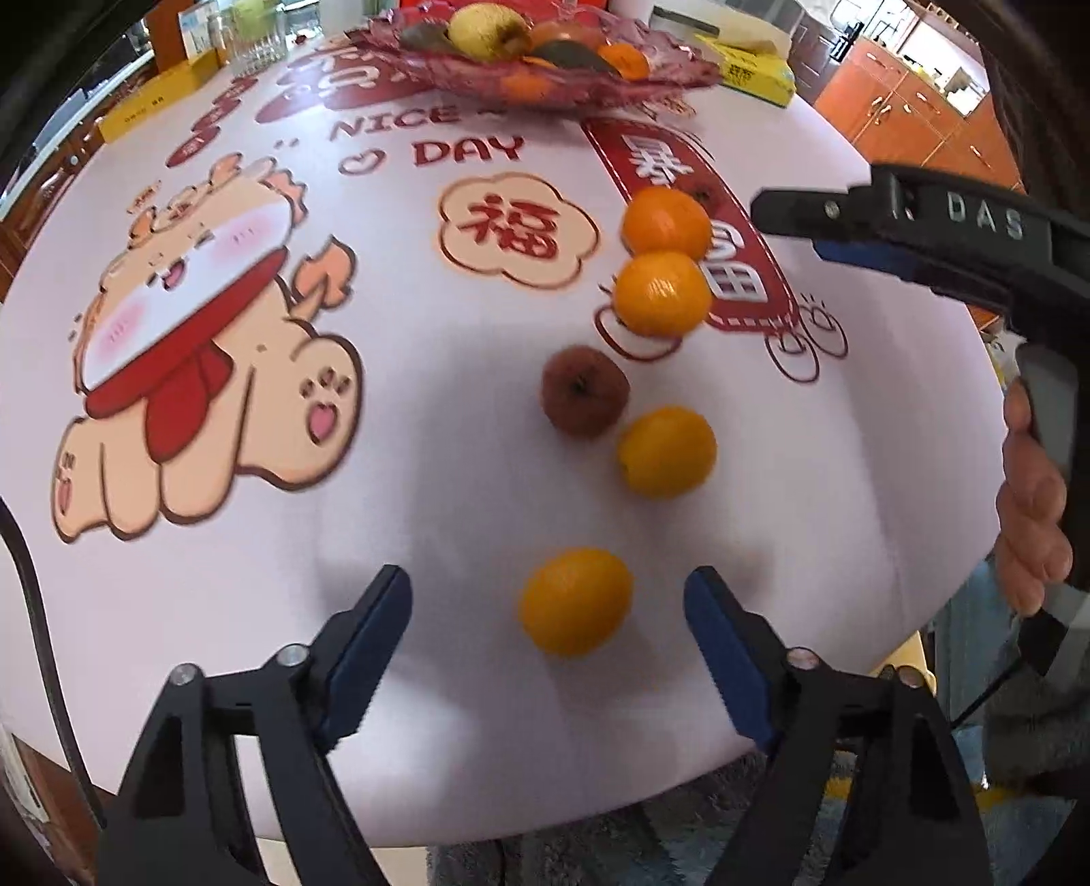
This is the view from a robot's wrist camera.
- How wide is the loose orange, so I know how far to open the claw in centimetres?
- approximately 3.6 centimeters
- depth from camera for the loose orange
(Unit: centimetres)
- approximately 11.1 centimeters
- Tell me the distance between the camera and the tabletop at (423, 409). (Unit: centimetres)
- approximately 15.0 centimeters
